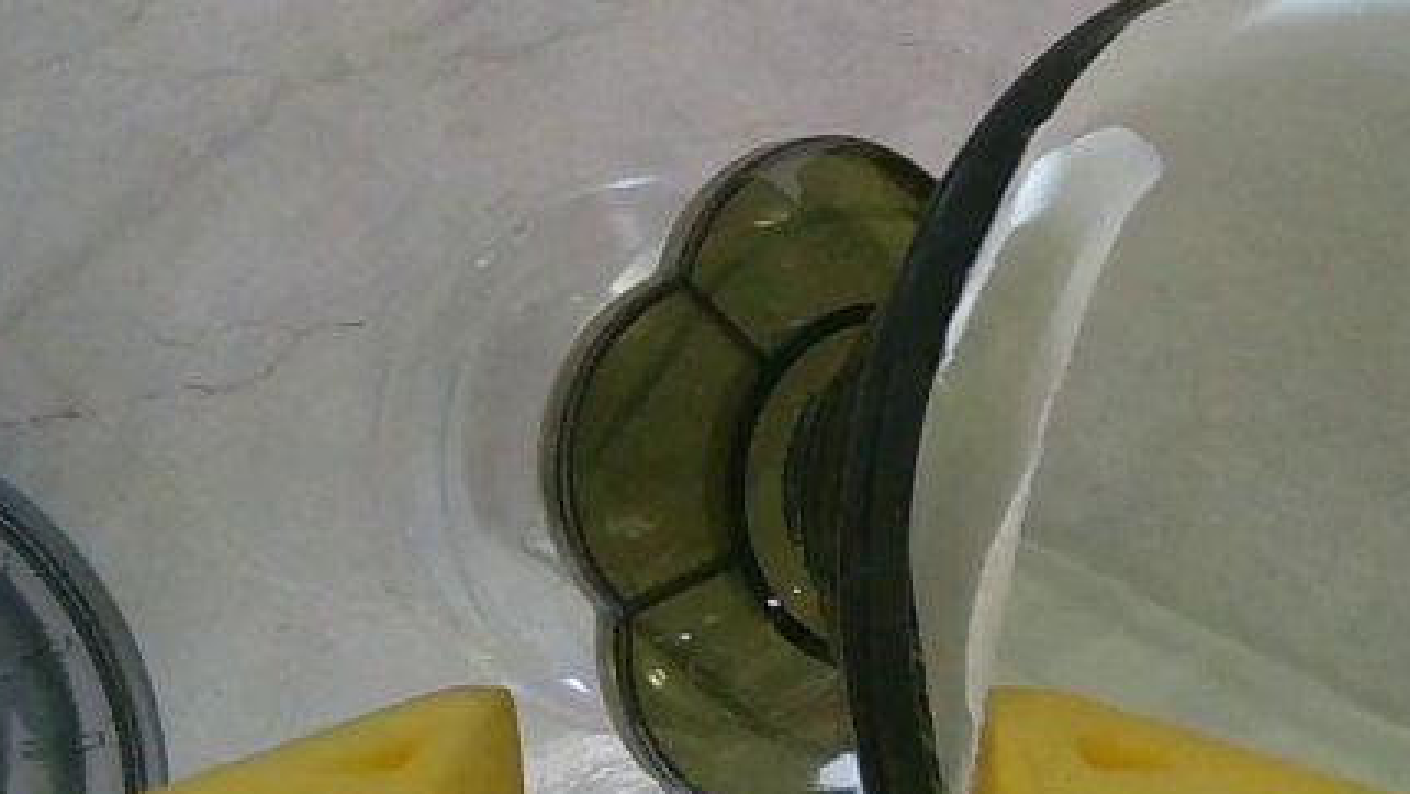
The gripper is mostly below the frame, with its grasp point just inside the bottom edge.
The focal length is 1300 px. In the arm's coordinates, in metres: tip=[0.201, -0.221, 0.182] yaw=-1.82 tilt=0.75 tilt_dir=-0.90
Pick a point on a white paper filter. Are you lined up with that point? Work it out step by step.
White paper filter: pixel (1263, 380)
Going straight down, the gripper lands at: (291, 559)
Error right in the image ≈ 0.069 m
Error up in the image ≈ 0.028 m
Image right, in the arm's axes = (cos(yaw), sin(yaw)) = (cos(-1.82), sin(-1.82)) = (-0.247, -0.969)
Image up, in the arm's axes = (-sin(yaw), cos(yaw)) = (0.969, -0.247)
Move = error right × image right + error up × image up = 0.069 × (-0.247, -0.969) + 0.028 × (0.969, -0.247) = (0.010, -0.074) m
Goal = tip + move = (0.201, -0.221) + (0.010, -0.074) = (0.211, -0.295) m
Distance to move = √(0.010² + (-0.074)²) = 0.075 m
Lined up (within 0.02 m)? 0.075 ≥ 0.02, so no
